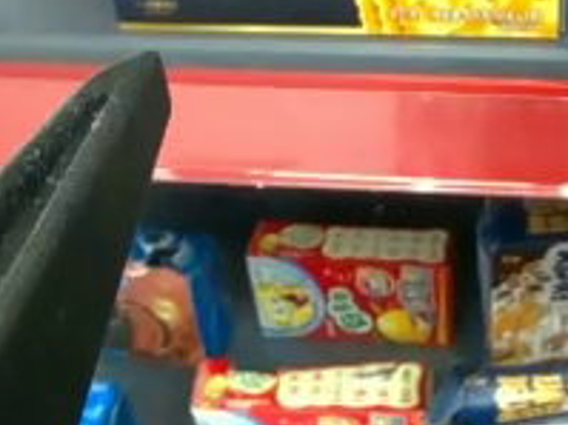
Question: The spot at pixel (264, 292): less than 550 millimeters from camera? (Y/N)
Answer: N

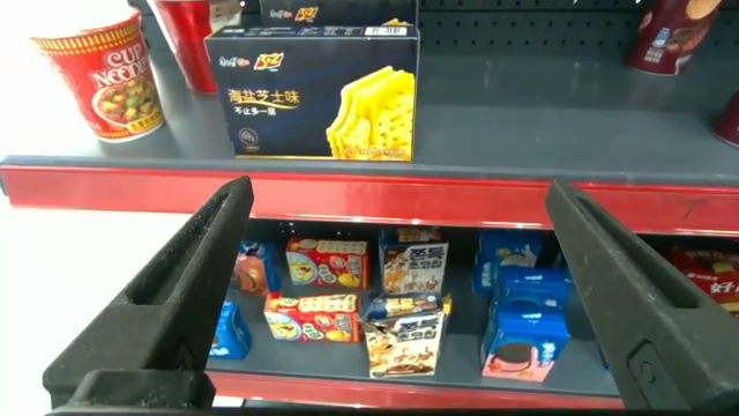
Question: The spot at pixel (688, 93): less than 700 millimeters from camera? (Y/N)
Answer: Y

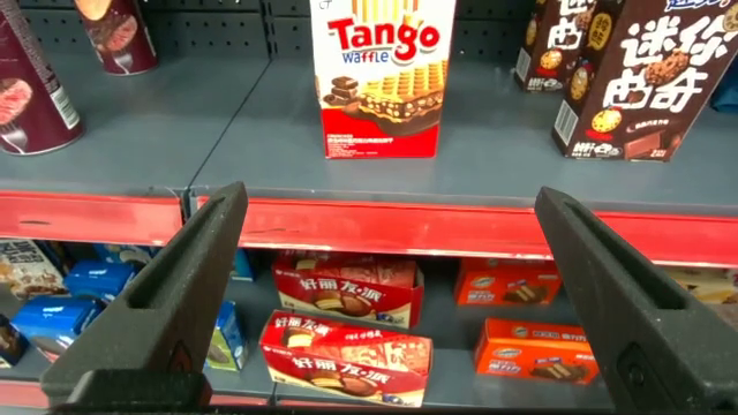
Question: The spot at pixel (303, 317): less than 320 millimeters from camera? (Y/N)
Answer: N

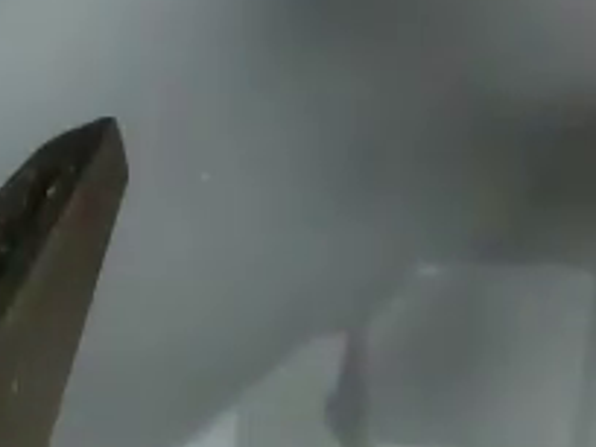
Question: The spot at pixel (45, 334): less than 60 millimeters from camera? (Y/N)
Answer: N

